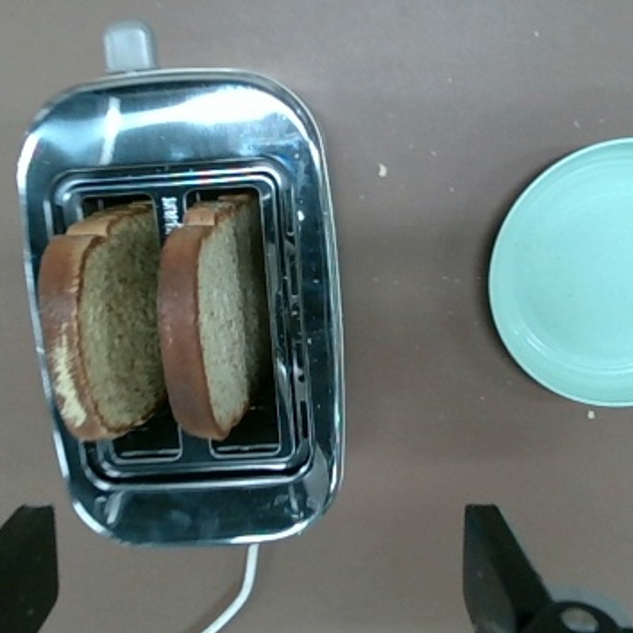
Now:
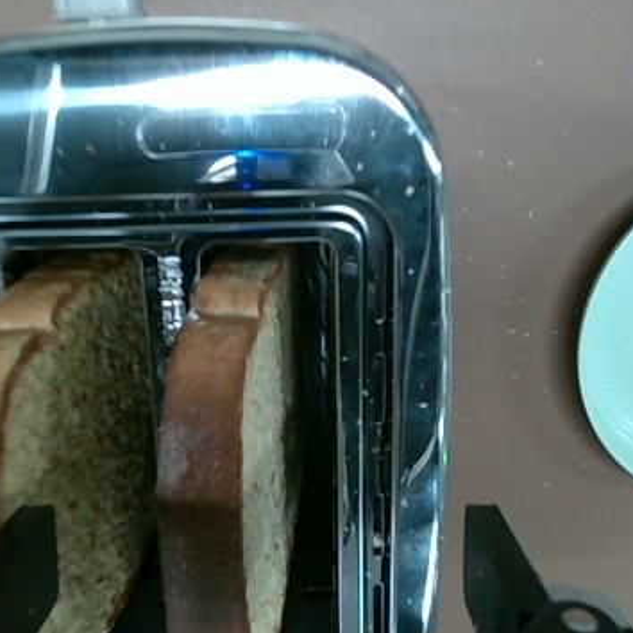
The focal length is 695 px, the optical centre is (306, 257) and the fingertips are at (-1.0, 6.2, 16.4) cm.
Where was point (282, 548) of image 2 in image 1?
[240, 370]
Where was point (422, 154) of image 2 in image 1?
[301, 135]
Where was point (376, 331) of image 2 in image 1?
[287, 240]
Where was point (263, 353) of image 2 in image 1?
[218, 246]
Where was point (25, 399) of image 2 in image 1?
[93, 266]
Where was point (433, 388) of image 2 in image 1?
[321, 270]
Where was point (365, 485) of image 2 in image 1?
[288, 334]
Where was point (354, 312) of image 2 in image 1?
[273, 228]
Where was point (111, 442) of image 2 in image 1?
[142, 314]
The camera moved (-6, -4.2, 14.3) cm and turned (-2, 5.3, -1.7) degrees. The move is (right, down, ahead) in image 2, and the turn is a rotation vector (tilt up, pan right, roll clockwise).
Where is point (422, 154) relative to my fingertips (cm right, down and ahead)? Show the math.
In image 1: (301, 135)
Lens distortion: small
Without the rotation = (301, 135) rotated by (2, -5.3, 1.7) degrees = (240, 108)
Parallax in x = 240 − 422 = -182 px
Pixels from centre = 240 − 306 = -66 px
Depth = (focal length × move right − pixels from centre × move ahead) ÷ parallax = (695 × (-6) − (-66) × 14.3) ÷ (-182) = (-4170 − (-943.8)) ÷ (-182) = -3226.2 ÷ (-182) = 17.7 cm
Right of the camera = (x − centre x) × depth ÷ focal length = (422 − 306) × 17.7 ÷ 695 = 3.0 cm
Down from the camera = (y − centre y) × depth ÷ focal length = (154 − 257) × 17.7 ÷ 695 = -2.6 cm
From the fingertips = (right, down, depth) − fingertips = (3.0, -2.6, 17.7) − (-1.0, 6.2, 16.4) = (4.0, -8.8, 1.3) cm
Between the fingers? no
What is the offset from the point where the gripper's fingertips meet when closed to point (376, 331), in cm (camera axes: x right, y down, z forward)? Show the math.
In image 1: (287, 240)
Lens distortion: small
Without the rotation = (287, 240) rotated by (2, -5.3, 1.7) degrees = (223, 214)
Parallax in x = 223 − 376 = -153 px
Pixels from centre = 223 − 306 = -83 px
Depth = (focal length × move right − pixels from centre × move ahead) ÷ parallax = (695 × (-6) − (-83) × 14.3) ÷ (-153) = (-4170 − (-1186.9)) ÷ (-153) = -2983.1 ÷ (-153) = 19.5 cm
Right of the camera = (x − centre x) × depth ÷ focal length = (376 − 306) × 19.5 ÷ 695 = 2.0 cm
Down from the camera = (y − centre y) × depth ÷ focal length = (331 − 257) × 19.5 ÷ 695 = 2.1 cm
From the fingertips = (right, down, depth) − fingertips = (2.0, 2.1, 19.5) − (-1.0, 6.2, 16.4) = (3.0, -4.1, 3.1) cm
Between the fingers? no
